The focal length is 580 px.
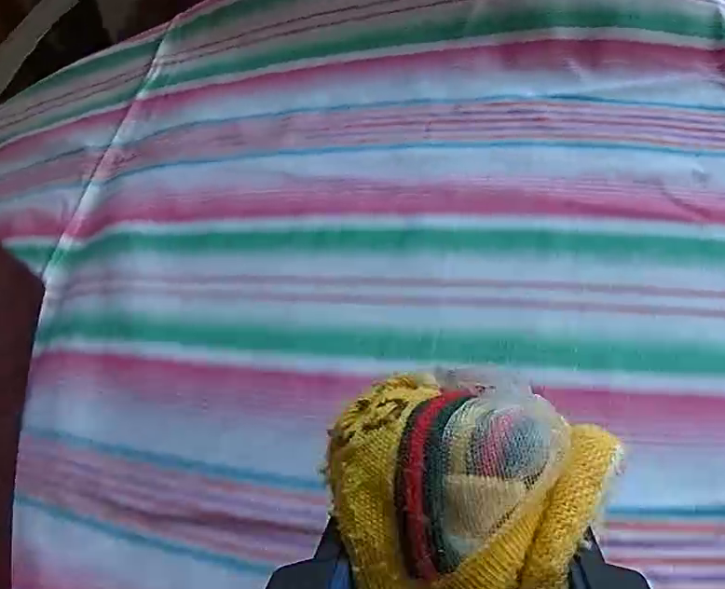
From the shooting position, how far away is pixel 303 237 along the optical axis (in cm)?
23.2

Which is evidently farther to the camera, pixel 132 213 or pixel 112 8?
pixel 112 8

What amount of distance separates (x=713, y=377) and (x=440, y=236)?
110mm

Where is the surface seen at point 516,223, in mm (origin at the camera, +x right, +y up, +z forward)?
(57, 27, 208)

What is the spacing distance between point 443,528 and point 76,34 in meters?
1.120

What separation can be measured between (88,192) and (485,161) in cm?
22.9

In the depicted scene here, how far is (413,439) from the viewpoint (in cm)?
9.6

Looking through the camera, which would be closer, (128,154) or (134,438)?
(134,438)

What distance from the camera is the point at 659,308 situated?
6.83 inches

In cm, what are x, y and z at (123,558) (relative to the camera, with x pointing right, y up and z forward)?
(-8.9, -9.0, 17.7)

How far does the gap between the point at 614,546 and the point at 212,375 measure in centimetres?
15.0

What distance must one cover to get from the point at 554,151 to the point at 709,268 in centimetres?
8.0

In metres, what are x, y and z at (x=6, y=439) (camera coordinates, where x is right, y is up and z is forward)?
(-0.161, -0.057, 0.213)

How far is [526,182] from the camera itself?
21.7 centimetres

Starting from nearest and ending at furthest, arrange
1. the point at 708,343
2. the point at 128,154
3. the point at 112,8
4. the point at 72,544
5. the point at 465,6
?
the point at 708,343 < the point at 72,544 < the point at 465,6 < the point at 128,154 < the point at 112,8

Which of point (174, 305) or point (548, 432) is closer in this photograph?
point (548, 432)

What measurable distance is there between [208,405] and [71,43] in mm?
993

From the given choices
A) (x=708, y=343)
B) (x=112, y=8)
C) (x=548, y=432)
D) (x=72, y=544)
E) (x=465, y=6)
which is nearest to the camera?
(x=548, y=432)

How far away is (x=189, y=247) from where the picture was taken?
249 millimetres

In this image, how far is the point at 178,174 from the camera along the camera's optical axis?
282 millimetres

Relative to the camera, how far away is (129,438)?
0.203m

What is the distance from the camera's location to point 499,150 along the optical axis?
0.230 m

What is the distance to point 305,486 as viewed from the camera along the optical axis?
175 mm
